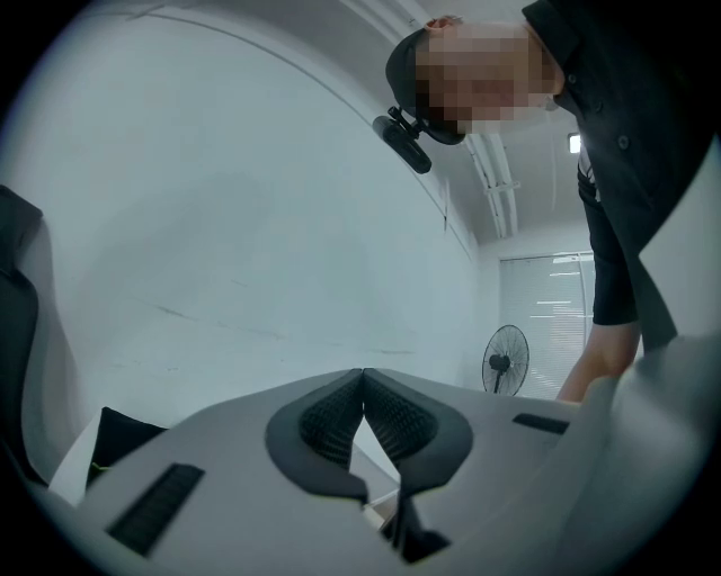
The range from the camera to pixel (412, 192) is 928 mm.
The distance between the lens and pixel (499, 277) is 1930 mm.
In this photo, of pixel (246, 388) and pixel (394, 302), the one closer to the camera is pixel (246, 388).
Looking through the camera, pixel (488, 277) is about 2028 mm away.
The depth of pixel (259, 270) is 399 mm.
